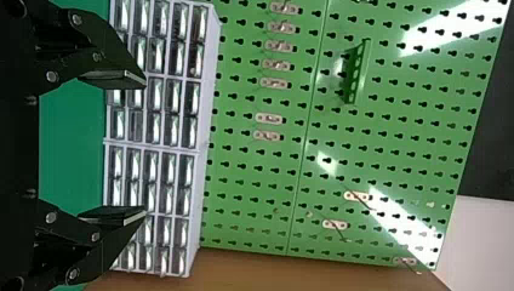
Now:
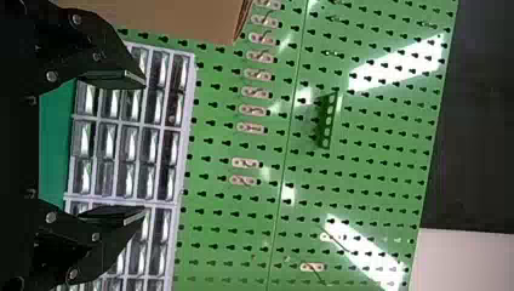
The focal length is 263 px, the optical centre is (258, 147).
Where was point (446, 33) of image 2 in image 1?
out of view
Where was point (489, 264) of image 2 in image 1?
out of view
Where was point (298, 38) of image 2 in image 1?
out of view
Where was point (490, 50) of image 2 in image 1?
out of view
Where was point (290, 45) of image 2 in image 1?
out of view
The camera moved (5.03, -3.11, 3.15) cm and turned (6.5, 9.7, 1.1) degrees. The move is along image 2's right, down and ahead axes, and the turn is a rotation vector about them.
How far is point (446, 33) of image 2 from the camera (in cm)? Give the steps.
Match in image 1: out of view, so can't triangulate
Depth ≈ 82.4 cm
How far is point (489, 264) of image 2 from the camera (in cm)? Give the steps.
Match in image 1: out of view, so can't triangulate
Depth ≈ 114.9 cm
